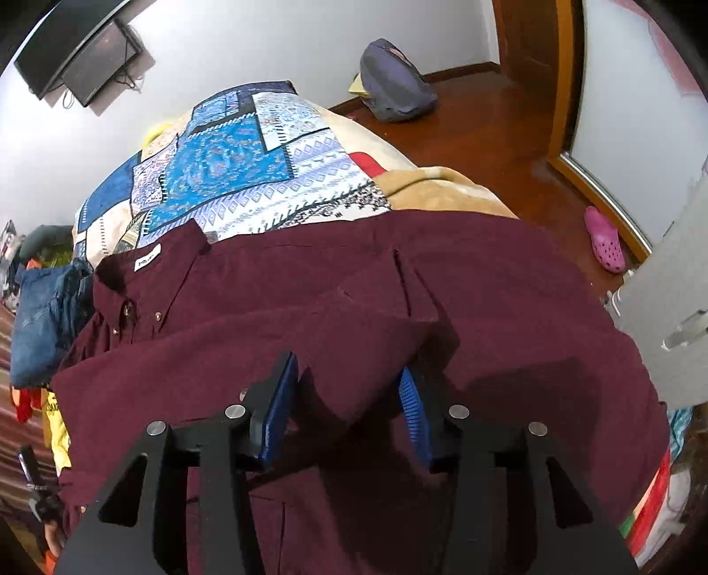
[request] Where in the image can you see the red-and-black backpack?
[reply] I don't see a red-and-black backpack.
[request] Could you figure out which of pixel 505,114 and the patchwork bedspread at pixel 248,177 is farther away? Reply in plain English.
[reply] Between pixel 505,114 and the patchwork bedspread at pixel 248,177, the object deeper in the scene is pixel 505,114.
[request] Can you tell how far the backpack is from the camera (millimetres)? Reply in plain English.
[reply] The backpack appears at a camera distance of 970 millimeters.
